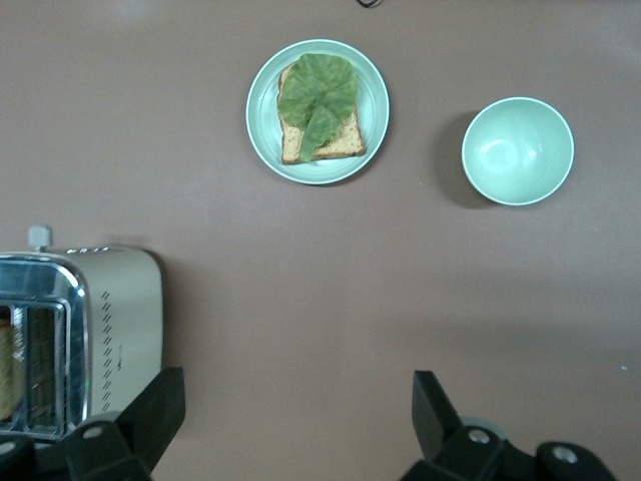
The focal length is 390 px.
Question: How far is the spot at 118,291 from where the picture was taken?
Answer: 0.472 m

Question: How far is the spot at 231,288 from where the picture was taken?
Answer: 0.583 m

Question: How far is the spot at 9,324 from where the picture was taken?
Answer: 0.426 m

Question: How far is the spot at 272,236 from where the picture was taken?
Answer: 0.574 m

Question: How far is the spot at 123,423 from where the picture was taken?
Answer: 0.115 m

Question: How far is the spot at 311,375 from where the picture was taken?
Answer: 0.576 m

